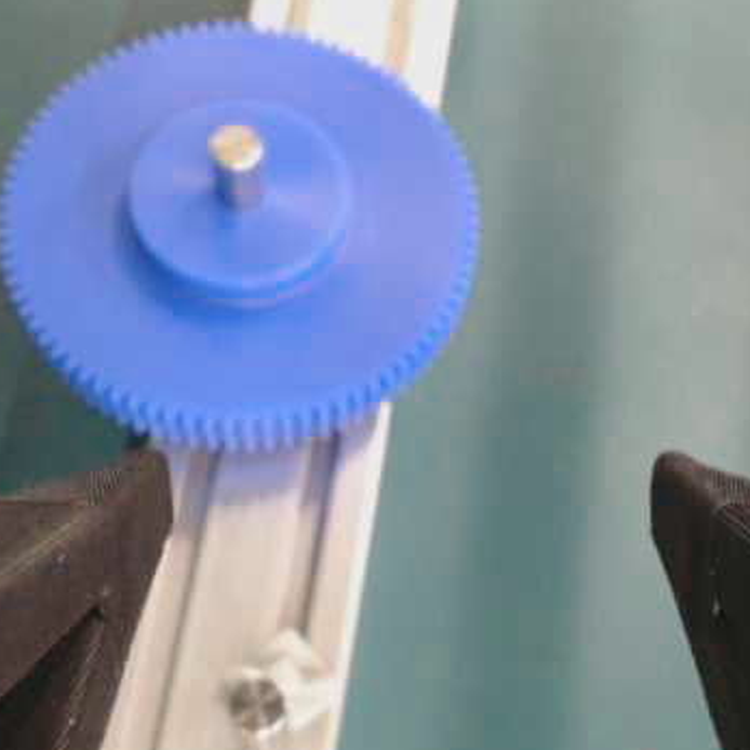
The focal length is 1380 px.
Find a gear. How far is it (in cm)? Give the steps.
Position in the image: (240, 219)
Edge pixels: (19, 146), (450, 331)
Apparent size = sqrt((450 - 19)^2 + (331 - 146)^2) = 469 px
Actual size: about 12.0 cm
Distance from the camera = focal length * actual size / apparent size = 1380 * 12.0 / 469 = 35.3 cm
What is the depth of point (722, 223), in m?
0.44
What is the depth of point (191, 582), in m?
0.33
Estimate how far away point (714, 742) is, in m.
0.35
